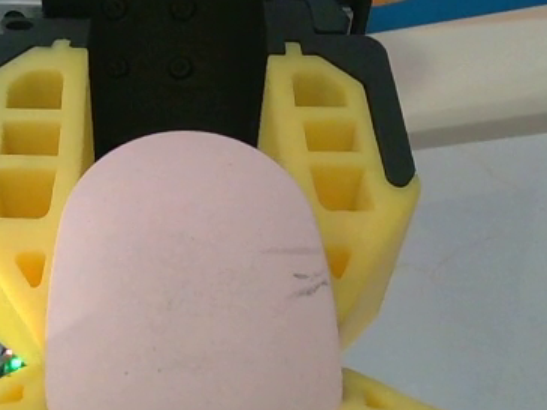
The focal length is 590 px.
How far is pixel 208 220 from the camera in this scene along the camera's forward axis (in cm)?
8.5

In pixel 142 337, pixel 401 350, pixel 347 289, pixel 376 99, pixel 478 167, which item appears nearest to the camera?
pixel 142 337

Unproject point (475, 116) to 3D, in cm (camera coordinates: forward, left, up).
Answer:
(76.5, -24.6, 11.0)

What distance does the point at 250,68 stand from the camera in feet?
0.462

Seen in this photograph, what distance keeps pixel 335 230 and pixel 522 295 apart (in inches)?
18.19

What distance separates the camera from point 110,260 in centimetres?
7.9

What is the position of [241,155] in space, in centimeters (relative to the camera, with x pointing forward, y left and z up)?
(9.3, 0.5, 0.8)

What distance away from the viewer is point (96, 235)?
0.267ft

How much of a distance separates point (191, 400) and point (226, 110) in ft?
0.285

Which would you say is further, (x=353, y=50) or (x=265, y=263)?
(x=353, y=50)

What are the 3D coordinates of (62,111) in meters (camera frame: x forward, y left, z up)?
(0.106, 0.040, 0.017)

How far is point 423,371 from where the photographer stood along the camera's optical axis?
18.21 inches

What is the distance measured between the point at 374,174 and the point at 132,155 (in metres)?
0.044

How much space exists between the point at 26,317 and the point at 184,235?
28mm

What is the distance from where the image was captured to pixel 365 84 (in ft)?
0.397

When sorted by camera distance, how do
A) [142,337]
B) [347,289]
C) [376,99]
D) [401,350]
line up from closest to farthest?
[142,337]
[347,289]
[376,99]
[401,350]

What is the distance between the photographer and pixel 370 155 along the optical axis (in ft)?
0.366

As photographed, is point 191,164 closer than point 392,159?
Yes

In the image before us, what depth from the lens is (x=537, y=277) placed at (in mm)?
531

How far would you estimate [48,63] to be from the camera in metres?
0.112

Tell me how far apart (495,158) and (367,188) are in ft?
2.038

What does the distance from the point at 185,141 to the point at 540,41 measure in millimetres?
719
